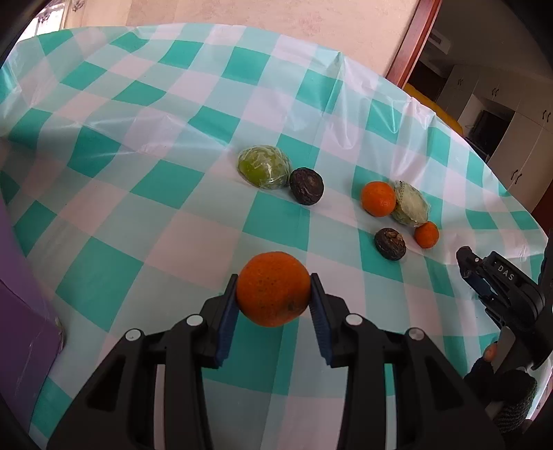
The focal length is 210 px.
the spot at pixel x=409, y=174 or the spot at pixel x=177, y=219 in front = The spot at pixel x=177, y=219
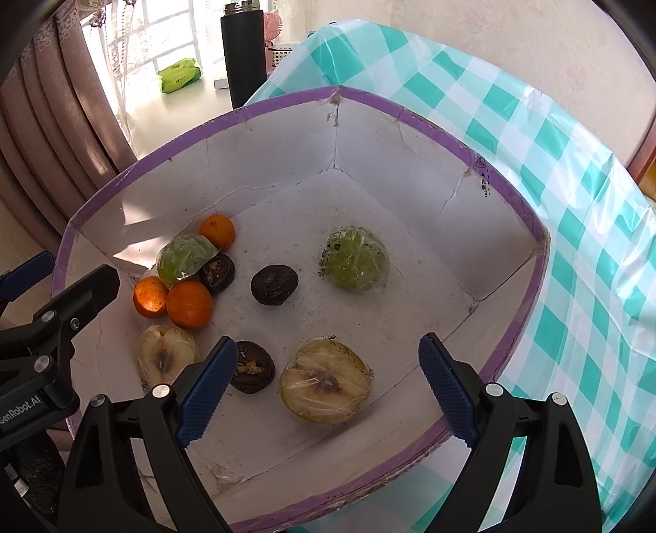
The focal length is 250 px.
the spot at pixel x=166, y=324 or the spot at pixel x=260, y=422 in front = The spot at pixel x=260, y=422
